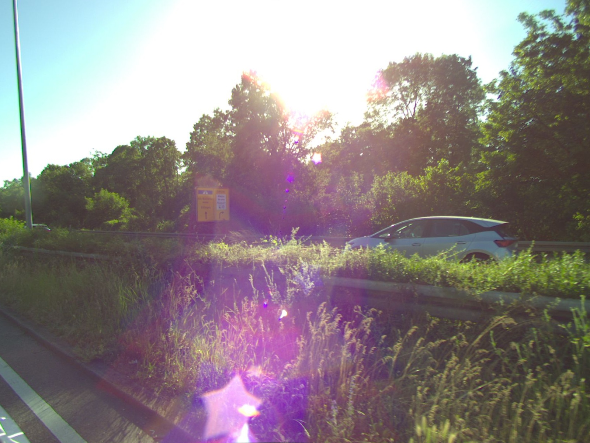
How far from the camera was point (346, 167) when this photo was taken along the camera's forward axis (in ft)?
146

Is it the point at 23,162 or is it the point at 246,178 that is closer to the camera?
the point at 23,162

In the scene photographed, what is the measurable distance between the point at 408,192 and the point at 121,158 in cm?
7024

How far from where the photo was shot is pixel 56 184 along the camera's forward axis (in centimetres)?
6757

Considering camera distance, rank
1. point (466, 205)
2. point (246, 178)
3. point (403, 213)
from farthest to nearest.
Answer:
1. point (246, 178)
2. point (403, 213)
3. point (466, 205)

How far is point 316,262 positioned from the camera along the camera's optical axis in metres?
4.53

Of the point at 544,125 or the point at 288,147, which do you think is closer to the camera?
the point at 544,125

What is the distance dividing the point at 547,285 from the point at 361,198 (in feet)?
70.1

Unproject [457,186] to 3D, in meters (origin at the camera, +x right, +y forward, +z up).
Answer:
(8.14, 18.99, 1.70)

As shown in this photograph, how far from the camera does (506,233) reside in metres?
8.09

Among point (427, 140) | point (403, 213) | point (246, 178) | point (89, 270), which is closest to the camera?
point (89, 270)

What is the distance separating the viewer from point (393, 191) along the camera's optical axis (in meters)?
20.0

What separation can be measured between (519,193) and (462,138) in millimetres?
30425

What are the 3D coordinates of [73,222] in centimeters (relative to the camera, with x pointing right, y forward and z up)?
(-3000, 4833, -15)

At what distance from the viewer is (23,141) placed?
11.3 meters

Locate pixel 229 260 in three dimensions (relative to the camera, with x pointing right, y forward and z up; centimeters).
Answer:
(-93, 519, -53)

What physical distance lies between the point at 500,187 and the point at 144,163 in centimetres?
7577

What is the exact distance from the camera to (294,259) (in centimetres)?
475

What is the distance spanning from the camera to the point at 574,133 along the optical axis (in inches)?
546

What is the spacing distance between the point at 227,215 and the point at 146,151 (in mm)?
53145

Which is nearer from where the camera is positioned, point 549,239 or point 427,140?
point 549,239

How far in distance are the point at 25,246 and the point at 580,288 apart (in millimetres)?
14554

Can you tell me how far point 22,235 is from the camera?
12.2 m
